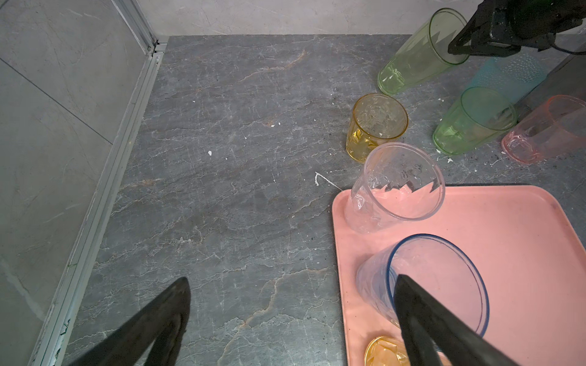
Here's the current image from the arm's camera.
The image puts the salmon-pink tray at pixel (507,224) at a depth of 33.6 cm.
The lateral shift required before the jaws line up with the salmon-pink tray is 35.6 cm to the right.
